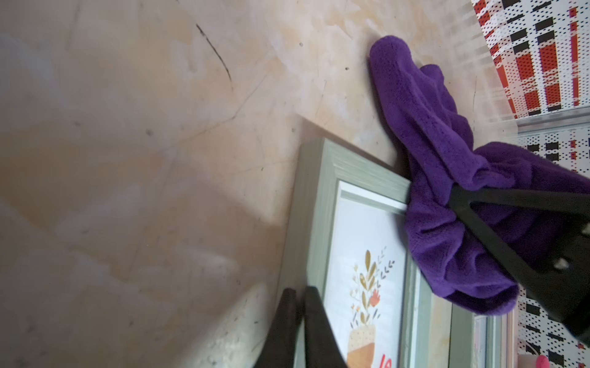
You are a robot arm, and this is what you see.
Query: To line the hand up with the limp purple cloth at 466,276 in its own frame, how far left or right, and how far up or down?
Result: 4.8 inches right; 1.4 inches down
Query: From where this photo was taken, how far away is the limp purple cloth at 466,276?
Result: 5.8 inches
